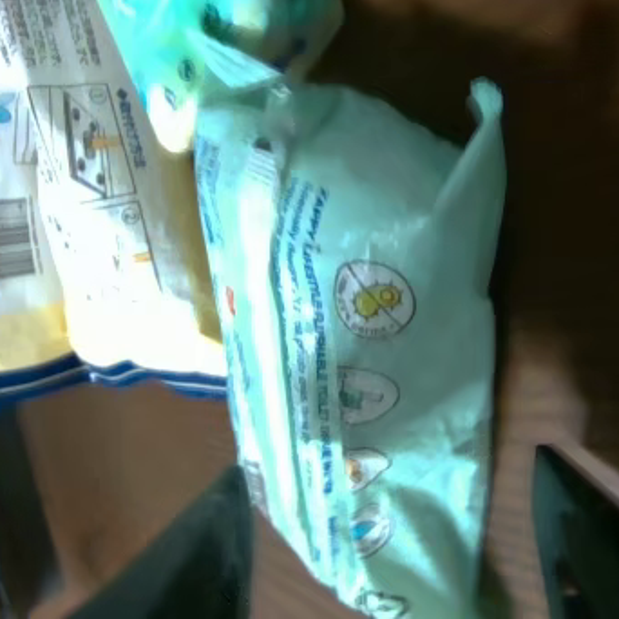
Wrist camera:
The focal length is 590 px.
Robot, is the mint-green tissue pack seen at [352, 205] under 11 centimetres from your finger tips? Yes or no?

yes

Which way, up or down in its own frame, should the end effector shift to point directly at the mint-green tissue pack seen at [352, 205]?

up

